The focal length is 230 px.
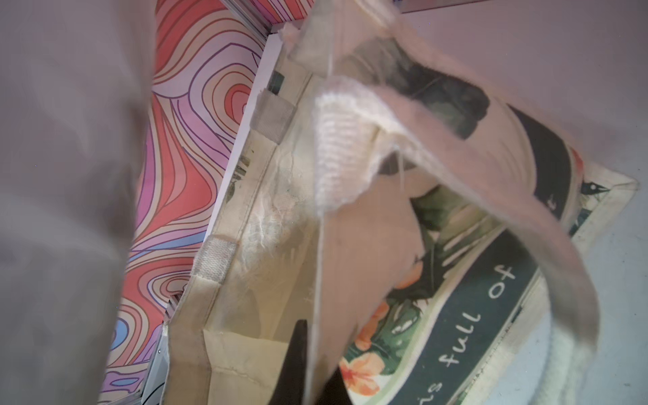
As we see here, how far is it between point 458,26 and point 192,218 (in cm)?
66.5

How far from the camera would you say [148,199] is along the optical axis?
0.525 m

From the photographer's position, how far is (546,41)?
0.255 metres

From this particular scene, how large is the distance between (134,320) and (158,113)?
1.603 ft

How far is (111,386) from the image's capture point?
0.590m

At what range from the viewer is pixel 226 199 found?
9.02 inches

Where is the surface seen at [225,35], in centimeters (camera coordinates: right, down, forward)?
(-20.5, -37.4, 54.4)

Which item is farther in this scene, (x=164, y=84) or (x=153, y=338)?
(x=153, y=338)

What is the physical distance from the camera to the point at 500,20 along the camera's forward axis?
0.933 feet

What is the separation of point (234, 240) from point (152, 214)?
0.435 meters

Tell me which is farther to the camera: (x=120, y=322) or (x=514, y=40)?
(x=120, y=322)

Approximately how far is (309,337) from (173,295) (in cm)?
71.1

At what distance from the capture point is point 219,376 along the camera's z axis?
185 mm

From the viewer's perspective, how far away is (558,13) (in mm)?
253

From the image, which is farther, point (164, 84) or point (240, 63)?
point (240, 63)

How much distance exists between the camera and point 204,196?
623 mm

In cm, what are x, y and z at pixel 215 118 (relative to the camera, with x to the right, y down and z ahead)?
(-24.5, -20.1, 58.2)
